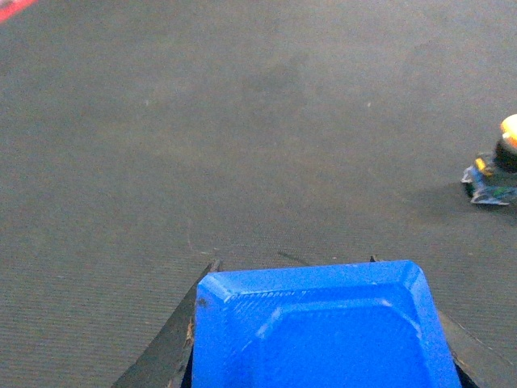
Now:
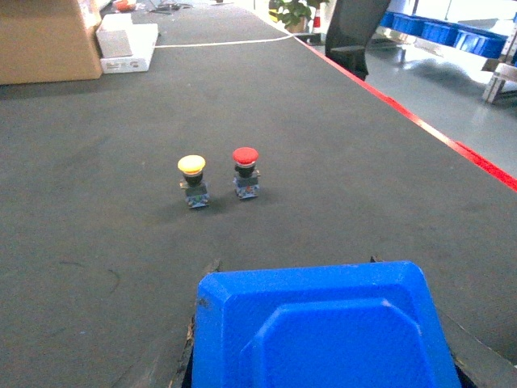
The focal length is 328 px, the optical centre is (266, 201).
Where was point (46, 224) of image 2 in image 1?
[246, 176]
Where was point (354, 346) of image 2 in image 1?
on the gripper
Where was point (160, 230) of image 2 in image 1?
[431, 234]
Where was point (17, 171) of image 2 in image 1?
[197, 85]
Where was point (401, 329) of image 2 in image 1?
on the gripper
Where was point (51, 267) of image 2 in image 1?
[266, 258]
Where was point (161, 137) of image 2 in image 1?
[384, 67]
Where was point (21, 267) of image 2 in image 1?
[222, 244]
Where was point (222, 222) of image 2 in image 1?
out of view
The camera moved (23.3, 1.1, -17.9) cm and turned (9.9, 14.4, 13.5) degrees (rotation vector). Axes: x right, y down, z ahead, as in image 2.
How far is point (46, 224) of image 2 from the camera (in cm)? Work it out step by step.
In image 1: (246, 176)
Lens distortion: small
Corrected for the turn = (246, 176) rotated by (-9.9, -14.4, -13.5) degrees = (162, 249)
Shift in x = 162 − 46 = 116 px
Pixels from centre = 162 − 266 = -104 px
Depth = (focal length × move right − pixels from centre × move ahead) ÷ shift = (328 × 23.3 − (-104) × (-17.9)) ÷ 116 = (7642.4 − 1861.6) ÷ 116 = 5780.8 ÷ 116 = 49.8 cm
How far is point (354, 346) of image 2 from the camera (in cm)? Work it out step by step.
In image 1: it moves with the camera, so can't triangulate
Depth ≈ 6.2 cm
